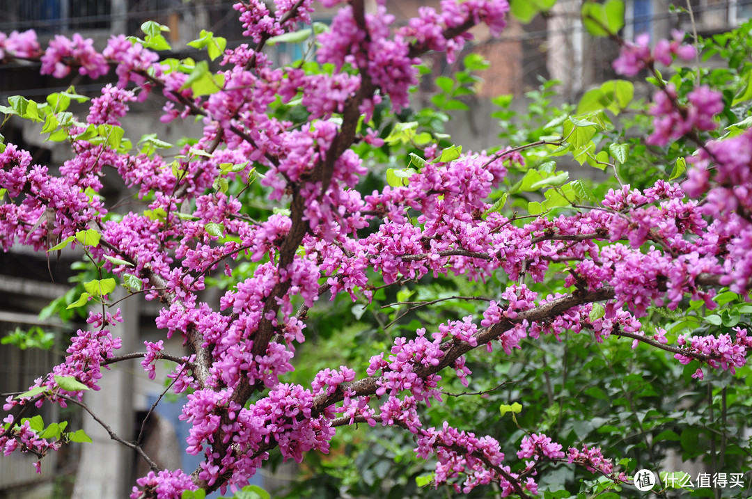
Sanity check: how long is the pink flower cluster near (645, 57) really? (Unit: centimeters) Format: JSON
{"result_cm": 5.7}

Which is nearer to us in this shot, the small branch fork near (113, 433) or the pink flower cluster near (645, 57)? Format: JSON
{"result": "pink flower cluster"}

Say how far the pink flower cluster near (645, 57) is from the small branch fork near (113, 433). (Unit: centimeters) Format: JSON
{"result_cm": 62.0}

